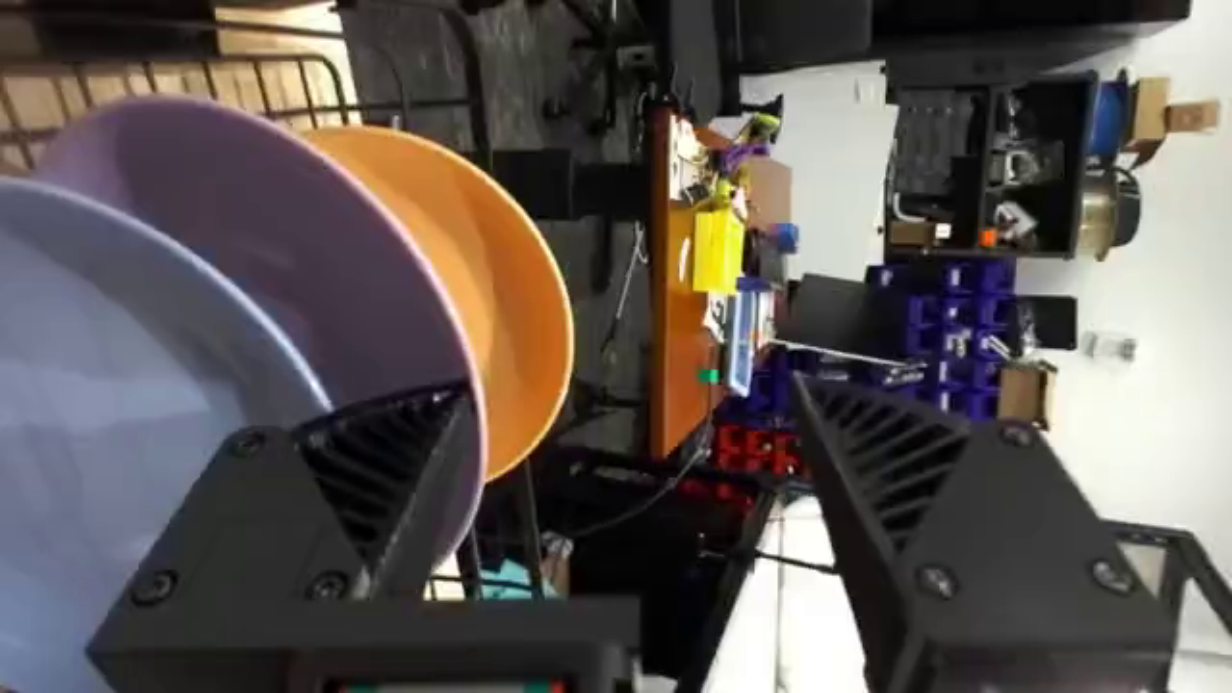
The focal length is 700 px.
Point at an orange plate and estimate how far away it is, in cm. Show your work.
Position in the image: (472, 230)
Edges: (394, 131), (550, 425)
Span in the image = √((550 - 394)² + (425 - 131)²) = 333 px
True span ≈ 14.3 cm
Depth = focal length × true span / span in the image = 700 × 14.3 / 333 = 30.1 cm
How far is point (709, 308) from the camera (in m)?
1.75
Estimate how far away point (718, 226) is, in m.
1.55
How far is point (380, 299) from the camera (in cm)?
18.0
